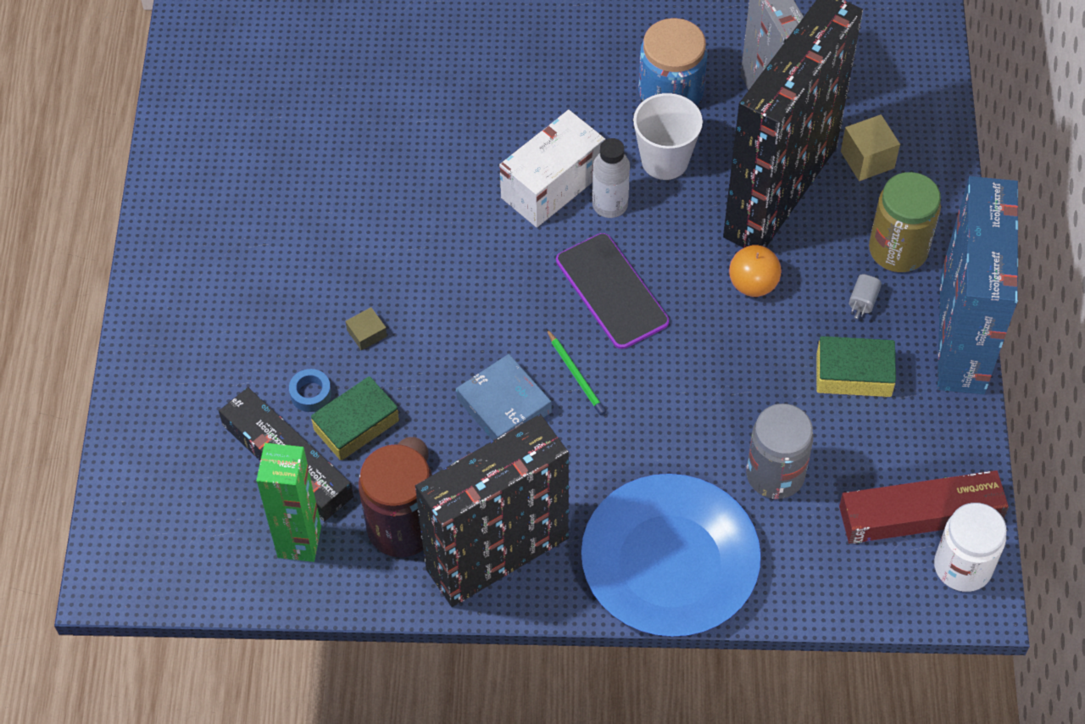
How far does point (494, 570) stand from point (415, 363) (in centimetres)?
31.0

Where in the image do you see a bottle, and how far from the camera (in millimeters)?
(610, 180), 2545 millimeters

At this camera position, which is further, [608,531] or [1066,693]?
[1066,693]

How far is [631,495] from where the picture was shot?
2392 millimetres

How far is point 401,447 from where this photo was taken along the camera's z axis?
2297mm

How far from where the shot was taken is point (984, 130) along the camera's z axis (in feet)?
11.27

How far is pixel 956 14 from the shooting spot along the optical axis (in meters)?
2.78

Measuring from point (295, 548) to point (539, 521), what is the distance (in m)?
0.28

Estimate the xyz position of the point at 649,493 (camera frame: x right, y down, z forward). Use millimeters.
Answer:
(125, 153, 2396)

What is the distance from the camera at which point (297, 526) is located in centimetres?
229.3

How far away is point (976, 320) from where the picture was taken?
2341 millimetres

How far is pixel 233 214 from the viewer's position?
2.62 metres

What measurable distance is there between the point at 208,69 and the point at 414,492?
776 millimetres

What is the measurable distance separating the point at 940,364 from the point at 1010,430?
753 millimetres

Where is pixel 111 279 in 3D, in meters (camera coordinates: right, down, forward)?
(-0.538, -0.103, 2.573)

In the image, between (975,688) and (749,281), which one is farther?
(975,688)

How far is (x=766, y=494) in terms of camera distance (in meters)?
2.40

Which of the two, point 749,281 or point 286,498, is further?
point 749,281
